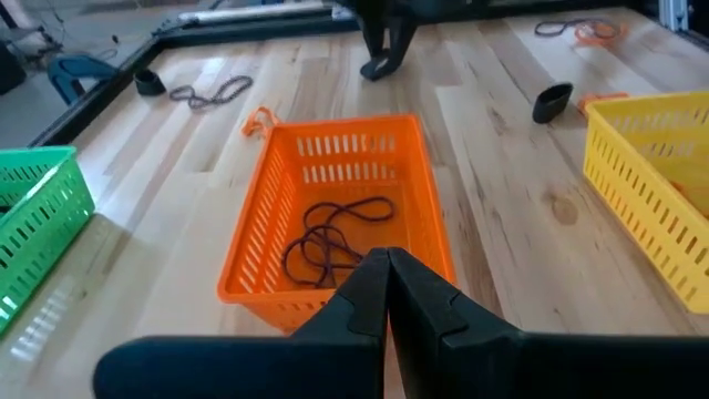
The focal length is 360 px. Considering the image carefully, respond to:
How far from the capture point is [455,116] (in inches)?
14.27

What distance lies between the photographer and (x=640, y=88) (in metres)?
0.369

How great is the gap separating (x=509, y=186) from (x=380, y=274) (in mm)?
233

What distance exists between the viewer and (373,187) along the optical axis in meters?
0.292

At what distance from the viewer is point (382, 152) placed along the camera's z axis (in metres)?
0.280

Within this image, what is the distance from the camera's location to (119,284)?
0.249 metres

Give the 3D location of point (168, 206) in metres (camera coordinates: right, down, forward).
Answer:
(-0.160, 0.003, 0.303)

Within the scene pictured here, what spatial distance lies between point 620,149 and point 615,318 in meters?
0.104

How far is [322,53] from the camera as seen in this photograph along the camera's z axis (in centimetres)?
50.9

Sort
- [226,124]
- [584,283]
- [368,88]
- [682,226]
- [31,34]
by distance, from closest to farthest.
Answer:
[682,226]
[584,283]
[226,124]
[368,88]
[31,34]

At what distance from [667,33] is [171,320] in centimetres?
63.2

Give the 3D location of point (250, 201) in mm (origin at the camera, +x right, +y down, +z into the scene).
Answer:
(-63, -1, 213)

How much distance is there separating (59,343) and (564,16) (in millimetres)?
683

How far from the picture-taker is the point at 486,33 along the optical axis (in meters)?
0.504

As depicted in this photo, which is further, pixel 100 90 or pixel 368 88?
pixel 100 90

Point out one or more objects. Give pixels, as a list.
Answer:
- orange plastic mesh basket [337,211]

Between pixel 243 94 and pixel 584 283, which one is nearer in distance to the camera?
pixel 584 283

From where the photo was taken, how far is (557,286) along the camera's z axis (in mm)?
218
